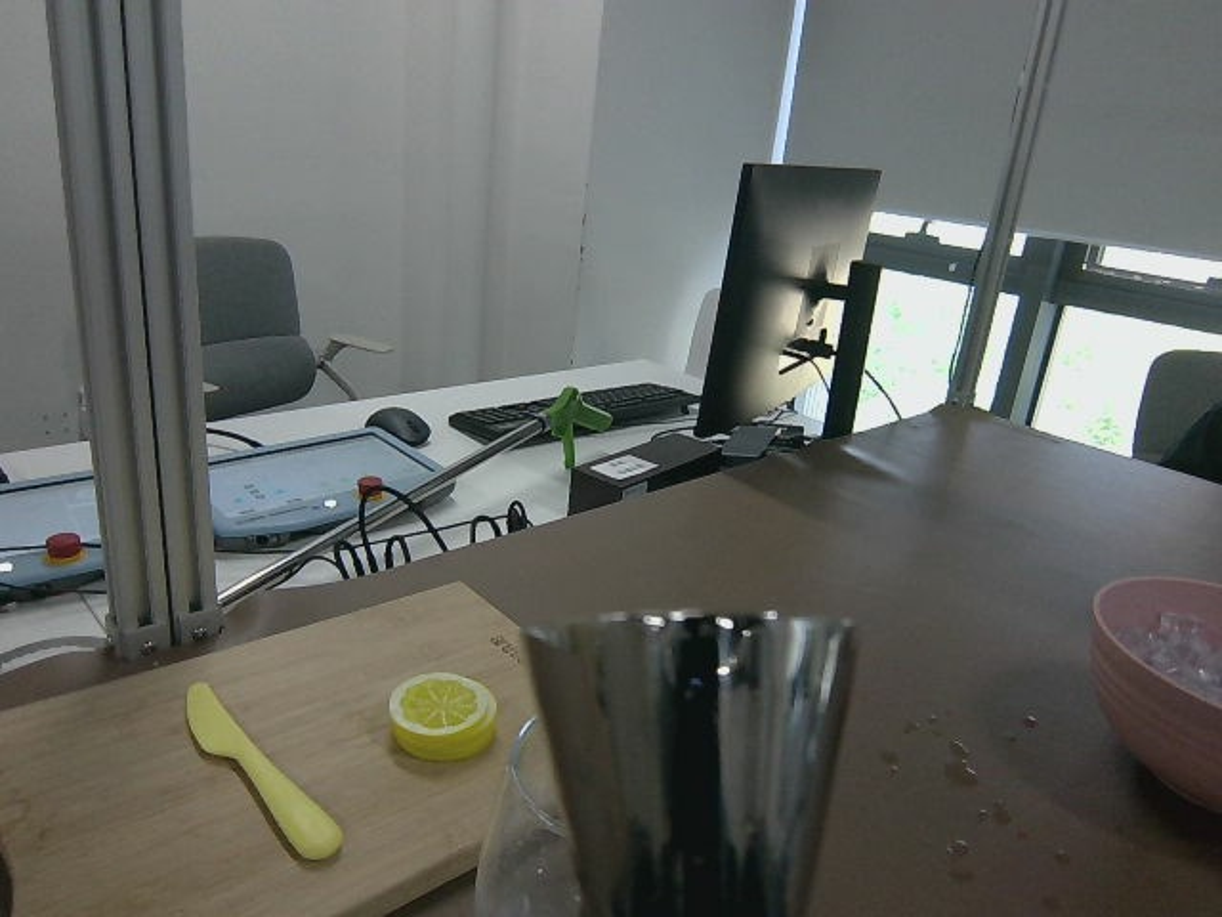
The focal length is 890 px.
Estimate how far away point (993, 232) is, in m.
1.268
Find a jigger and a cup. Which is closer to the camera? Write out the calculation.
Jigger: at (694, 725), depth ≈ 13.1 cm
Cup: at (510, 854), depth ≈ 25.0 cm
Comparison: 13.1 < 25.0
Closer: jigger
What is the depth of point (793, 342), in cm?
115.5
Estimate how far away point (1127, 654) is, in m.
0.541
